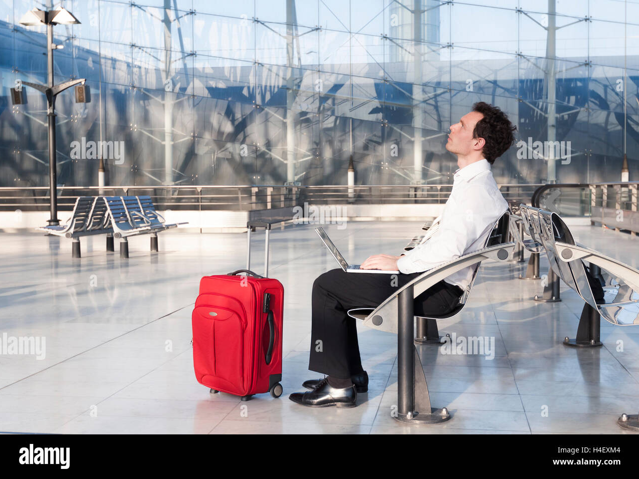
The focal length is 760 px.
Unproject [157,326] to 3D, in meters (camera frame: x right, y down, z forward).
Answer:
(-1.09, 0.58, 5.10)

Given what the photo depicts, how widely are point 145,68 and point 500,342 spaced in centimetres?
2452

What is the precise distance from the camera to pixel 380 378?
3760 millimetres

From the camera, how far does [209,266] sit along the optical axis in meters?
8.84

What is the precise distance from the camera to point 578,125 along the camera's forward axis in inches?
1027

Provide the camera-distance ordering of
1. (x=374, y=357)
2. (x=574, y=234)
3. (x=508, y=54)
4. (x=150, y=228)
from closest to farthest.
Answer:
(x=374, y=357) < (x=150, y=228) < (x=574, y=234) < (x=508, y=54)

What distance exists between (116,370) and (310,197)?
21435 millimetres

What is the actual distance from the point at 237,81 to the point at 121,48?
167 inches

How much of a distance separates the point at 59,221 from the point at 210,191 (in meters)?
11.8

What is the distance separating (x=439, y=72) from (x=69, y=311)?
74.5 feet

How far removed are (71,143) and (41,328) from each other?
79.6 feet

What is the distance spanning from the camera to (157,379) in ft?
12.2

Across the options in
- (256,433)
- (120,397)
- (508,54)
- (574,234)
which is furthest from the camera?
(508,54)

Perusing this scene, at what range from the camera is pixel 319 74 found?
88.6ft

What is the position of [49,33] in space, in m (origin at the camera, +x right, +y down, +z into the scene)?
(-5.17, -3.95, 14.65)

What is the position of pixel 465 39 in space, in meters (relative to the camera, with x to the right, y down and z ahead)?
(5.08, -6.93, 26.50)

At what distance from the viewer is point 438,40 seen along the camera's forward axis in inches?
1048

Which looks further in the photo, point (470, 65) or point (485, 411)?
point (470, 65)

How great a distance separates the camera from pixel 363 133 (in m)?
27.0

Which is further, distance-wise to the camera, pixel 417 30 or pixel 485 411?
pixel 417 30

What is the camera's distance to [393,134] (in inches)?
1057

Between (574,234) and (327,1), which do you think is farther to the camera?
(327,1)

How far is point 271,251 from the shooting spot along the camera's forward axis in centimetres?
1095
